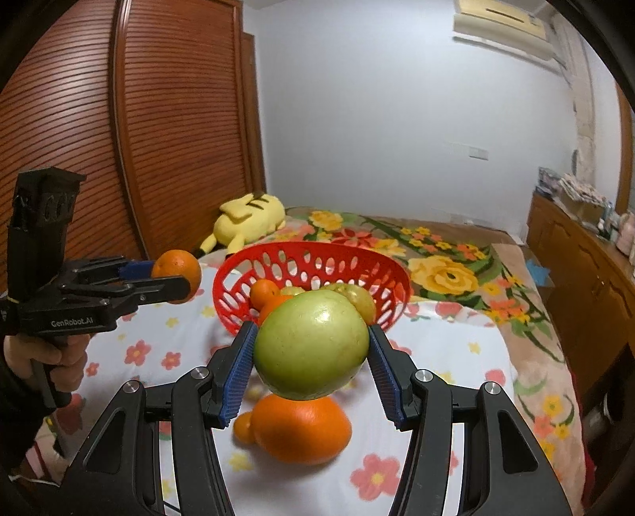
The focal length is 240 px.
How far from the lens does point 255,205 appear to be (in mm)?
1159

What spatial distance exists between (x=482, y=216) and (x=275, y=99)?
6.966 ft

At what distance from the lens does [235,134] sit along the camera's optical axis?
1.10 m

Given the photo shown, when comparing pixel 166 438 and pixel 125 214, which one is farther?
pixel 125 214

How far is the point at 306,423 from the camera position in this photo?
0.17 metres

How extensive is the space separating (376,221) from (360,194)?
83.7cm

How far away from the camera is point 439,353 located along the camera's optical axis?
0.30 m

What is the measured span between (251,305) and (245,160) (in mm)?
1101

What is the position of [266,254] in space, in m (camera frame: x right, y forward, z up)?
(-0.076, 0.414, 0.016)

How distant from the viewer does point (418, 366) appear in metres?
0.28

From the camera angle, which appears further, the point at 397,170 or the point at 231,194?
the point at 397,170

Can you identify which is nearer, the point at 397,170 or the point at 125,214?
the point at 125,214

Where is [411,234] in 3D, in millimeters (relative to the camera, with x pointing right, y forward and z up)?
(524, 1203, 150)

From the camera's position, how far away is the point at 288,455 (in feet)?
0.53

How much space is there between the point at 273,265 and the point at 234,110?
3.499ft

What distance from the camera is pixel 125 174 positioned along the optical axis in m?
0.62

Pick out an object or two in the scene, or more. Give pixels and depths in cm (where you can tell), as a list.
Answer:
- wooden wardrobe (79, 131)
- big orange (302, 431): 16.4 cm
- basket (238, 313): 31.1 cm
- green apple (312, 343): 9.5 cm

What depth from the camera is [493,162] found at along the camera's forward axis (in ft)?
4.73
